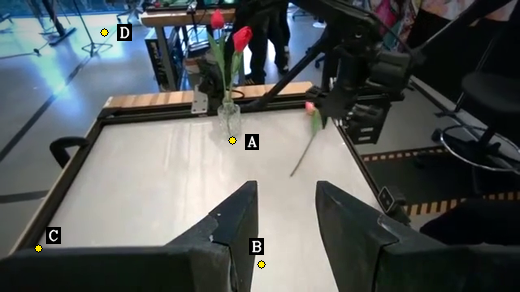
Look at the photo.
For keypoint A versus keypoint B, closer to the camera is keypoint B.
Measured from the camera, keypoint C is 51 cm away.
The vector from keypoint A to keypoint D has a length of 435 cm.
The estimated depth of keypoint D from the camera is 399 cm.
